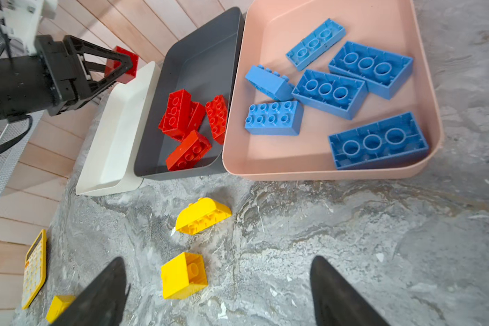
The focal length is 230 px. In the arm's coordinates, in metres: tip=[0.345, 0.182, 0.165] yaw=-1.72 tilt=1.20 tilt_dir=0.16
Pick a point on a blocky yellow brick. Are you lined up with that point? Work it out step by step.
Blocky yellow brick: at (183, 273)
Where the gripper would land if lowered vertically: (328, 289)
Offset right in the image ~ -0.136 m
Offset up in the image ~ 0.020 m
Image right, in the arm's axes = (cos(yaw), sin(yaw)) = (cos(-1.72), sin(-1.72)) = (-0.149, -0.989)
Image up, in the arm's axes = (-sin(yaw), cos(yaw)) = (0.989, -0.149)
Move = offset right * image right + offset up * image up = -0.136 * (-0.149, -0.989) + 0.020 * (0.989, -0.149) = (0.040, 0.132) m
Goal = tip + move = (0.345, 0.182) + (0.040, 0.132) = (0.385, 0.314) m
Distance to move = sqrt(0.040**2 + 0.132**2) = 0.138 m
Lined up (within 0.02 m)? 0.138 >= 0.02, so no
